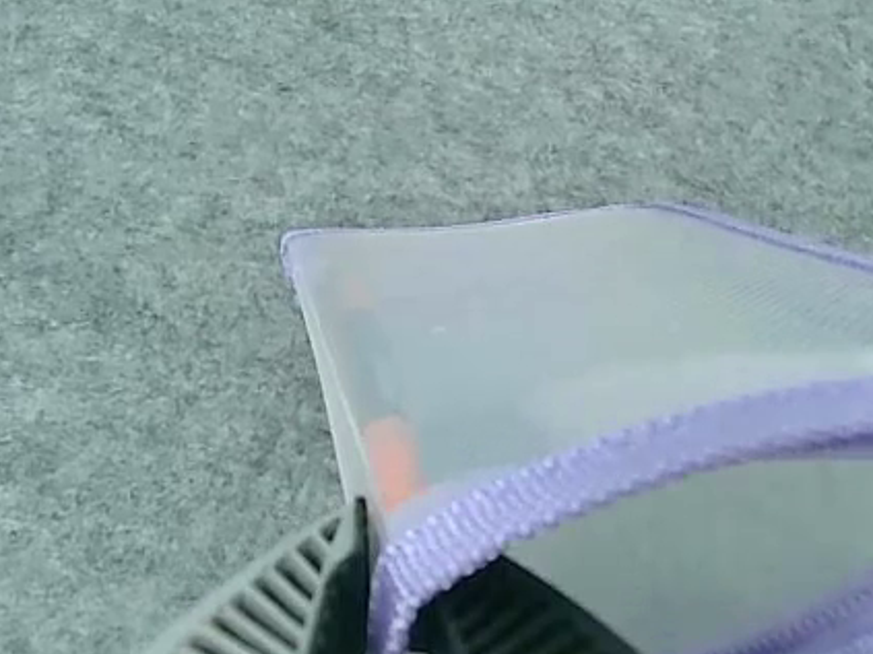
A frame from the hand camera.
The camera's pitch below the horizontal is 59°.
